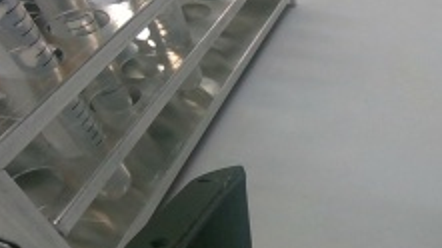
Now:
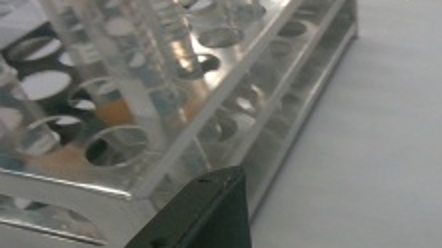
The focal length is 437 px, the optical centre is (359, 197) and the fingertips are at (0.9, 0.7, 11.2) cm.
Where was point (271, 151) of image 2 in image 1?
[191, 122]
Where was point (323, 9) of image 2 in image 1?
out of view
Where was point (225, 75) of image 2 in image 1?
[114, 31]
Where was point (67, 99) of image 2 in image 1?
out of view
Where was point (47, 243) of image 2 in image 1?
out of view
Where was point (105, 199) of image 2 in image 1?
out of view
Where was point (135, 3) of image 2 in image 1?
out of view
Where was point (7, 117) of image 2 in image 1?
out of view
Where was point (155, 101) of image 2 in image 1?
[19, 59]
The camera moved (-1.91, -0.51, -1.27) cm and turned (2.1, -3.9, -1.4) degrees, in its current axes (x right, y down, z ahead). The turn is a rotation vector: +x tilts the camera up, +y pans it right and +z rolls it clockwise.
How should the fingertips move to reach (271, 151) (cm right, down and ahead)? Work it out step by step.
In image 1: (191, 122)
Lens distortion: small
Corrected for the turn = (191, 122) rotated by (-2.1, 3.9, 1.4) degrees = (227, 136)
Disparity in x = 227 - 271 = -44 px
Pixels from centre = 227 - 359 = -132 px
Depth = (focal length * move right - pixels from centre * move ahead) / disparity = (437 * (-1.91) - (-132) * (-1.27)) / (-44) = (-834.67 - 167.64) / (-44) = -1002.31 / (-44) = 22.8 cm
Right of the camera = (x - centre x) * depth / focal length = (271 - 359) * 22.8 / 437 = -4.6 cm
Down from the camera = (y - centre y) * depth / focal length = (151 - 197) * 22.8 / 437 = -2.4 cm
From the fingertips = (right, down, depth) - fingertips = (-4.6, -2.4, 22.8) - (0.9, 0.7, 11.2) = (-5.5, -3.1, 11.6) cm
Is that point where the fingertips would close? no
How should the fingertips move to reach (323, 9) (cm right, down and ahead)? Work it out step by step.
In image 1: out of view, so can't triangulate
Depth ≈ 26.4 cm
Right of the camera = (x - centre x) * depth / focal length = (323 - 359) * 26.4 / 437 = -2.2 cm
Down from the camera = (y - centre y) * depth / focal length = (9 - 197) * 26.4 / 437 = -11.4 cm
From the fingertips = (right, down, depth) - fingertips = (-2.2, -11.4, 26.4) - (0.9, 0.7, 11.2) = (-3.1, -12.1, 15.2) cm
Is that point where the fingertips would close? no
